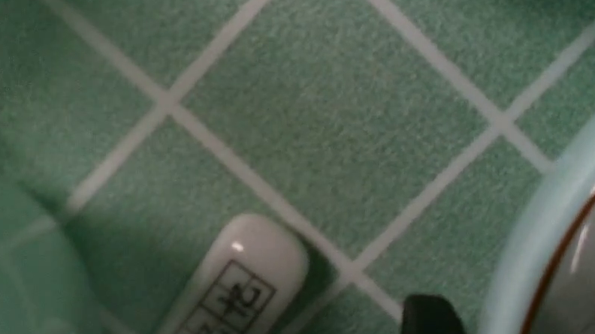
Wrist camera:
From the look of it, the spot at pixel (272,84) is 122 mm from the camera.
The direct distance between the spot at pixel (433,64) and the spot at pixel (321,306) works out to 50 mm.
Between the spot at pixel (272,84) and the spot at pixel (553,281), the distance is 63 mm.
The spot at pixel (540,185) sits 127 mm from the camera.
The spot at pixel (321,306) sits 131 mm from the camera.
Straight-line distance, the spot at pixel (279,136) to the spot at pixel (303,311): 34 mm.
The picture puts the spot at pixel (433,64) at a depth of 122 mm.
